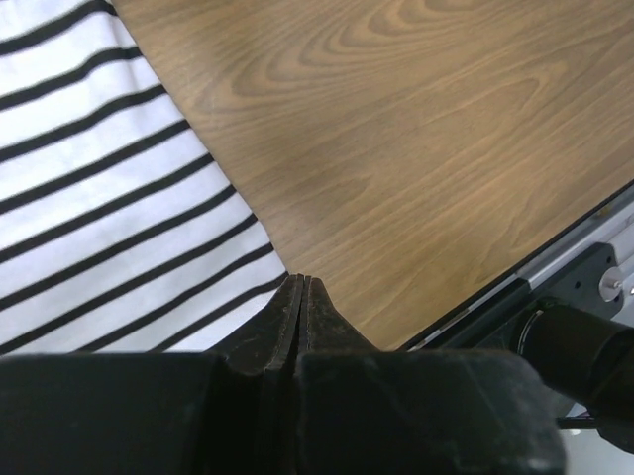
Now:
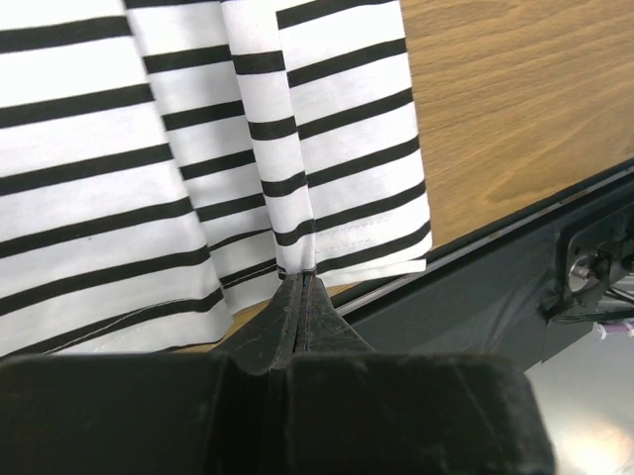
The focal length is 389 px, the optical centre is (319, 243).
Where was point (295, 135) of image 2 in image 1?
hidden
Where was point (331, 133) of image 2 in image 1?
hidden
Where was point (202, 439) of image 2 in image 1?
on the gripper
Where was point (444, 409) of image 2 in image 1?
on the gripper
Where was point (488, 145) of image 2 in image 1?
hidden
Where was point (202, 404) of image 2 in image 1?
on the gripper
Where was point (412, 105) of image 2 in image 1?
hidden
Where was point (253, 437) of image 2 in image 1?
on the gripper
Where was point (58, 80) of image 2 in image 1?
out of view
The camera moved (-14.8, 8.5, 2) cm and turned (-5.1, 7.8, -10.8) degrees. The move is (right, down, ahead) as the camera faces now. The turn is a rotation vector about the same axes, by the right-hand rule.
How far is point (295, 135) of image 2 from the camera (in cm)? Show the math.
Match in image 1: hidden, so can't triangulate
Depth by eye ~ 14.1 cm
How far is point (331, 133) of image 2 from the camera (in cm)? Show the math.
Match in image 1: hidden, so can't triangulate
Depth by eye ~ 15.7 cm
